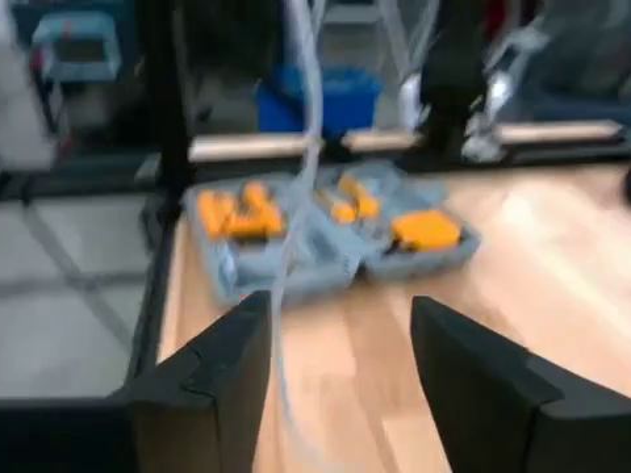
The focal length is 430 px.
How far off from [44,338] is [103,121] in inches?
51.88

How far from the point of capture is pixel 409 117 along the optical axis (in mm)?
584

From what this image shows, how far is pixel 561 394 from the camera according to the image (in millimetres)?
61

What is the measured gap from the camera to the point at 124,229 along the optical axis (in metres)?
1.818

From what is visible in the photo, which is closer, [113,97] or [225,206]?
[225,206]

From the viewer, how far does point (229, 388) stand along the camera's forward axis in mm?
62

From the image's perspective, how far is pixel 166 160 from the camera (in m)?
0.490

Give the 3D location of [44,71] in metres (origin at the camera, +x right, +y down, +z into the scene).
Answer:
(-1.250, -0.759, 1.909)

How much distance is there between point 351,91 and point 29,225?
152.6cm

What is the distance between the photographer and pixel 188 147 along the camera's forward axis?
494 mm

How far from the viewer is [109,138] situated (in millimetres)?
2256

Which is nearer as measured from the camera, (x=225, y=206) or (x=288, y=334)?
(x=288, y=334)

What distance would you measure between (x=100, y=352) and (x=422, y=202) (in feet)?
3.783

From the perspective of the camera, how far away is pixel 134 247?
5.562ft

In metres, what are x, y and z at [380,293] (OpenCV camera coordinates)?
(0.055, 0.049, 0.365)

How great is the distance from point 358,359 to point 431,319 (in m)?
0.224

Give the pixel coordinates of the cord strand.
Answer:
(303,197)

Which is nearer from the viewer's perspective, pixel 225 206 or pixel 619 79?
pixel 225 206
